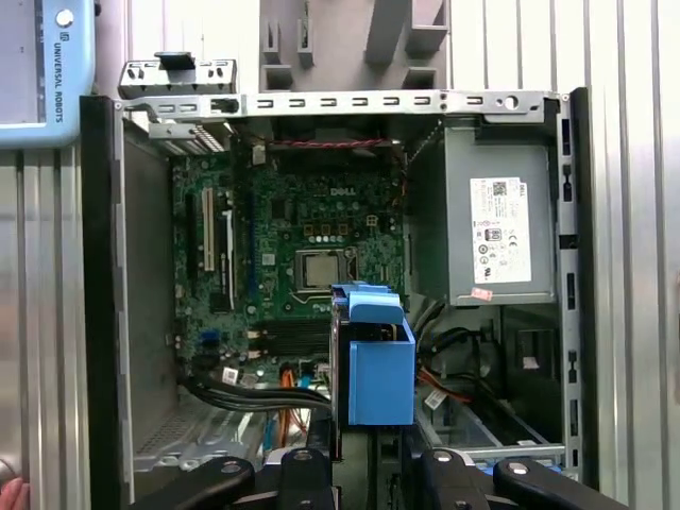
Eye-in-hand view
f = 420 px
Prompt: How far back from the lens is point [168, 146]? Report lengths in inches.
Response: 15.4in

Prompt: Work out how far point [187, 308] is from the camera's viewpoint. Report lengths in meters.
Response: 0.440m

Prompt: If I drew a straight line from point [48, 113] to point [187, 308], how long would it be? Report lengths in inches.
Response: 9.4in

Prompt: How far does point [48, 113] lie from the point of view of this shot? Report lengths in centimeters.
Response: 41.5cm

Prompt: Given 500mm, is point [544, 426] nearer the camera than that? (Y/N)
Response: Y

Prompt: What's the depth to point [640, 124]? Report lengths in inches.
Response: 18.6in

